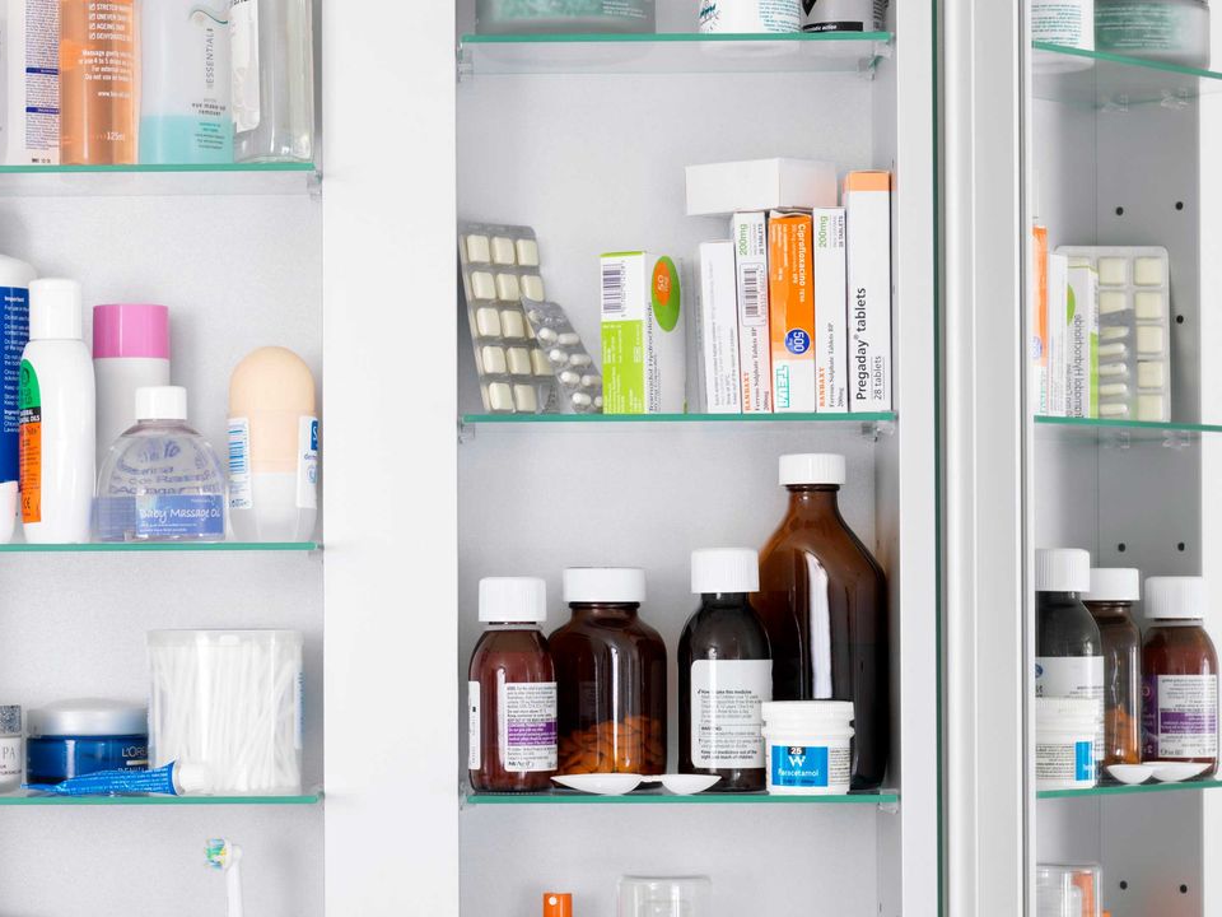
the tall brown bottle @ (828, 610)_width: 0.06 m
the small white bottle @ (57, 418) length estimate: 0.14 m
the orange medicine box @ (792, 312) vs the tall brown bottle @ (828, 610) bigger: the tall brown bottle
the orange medicine box @ (792, 312) camera distance: 1.18 m
true width of the small white bottle @ (57, 418): 0.04 m
the orange medicine box @ (792, 312) width: 0.02 m
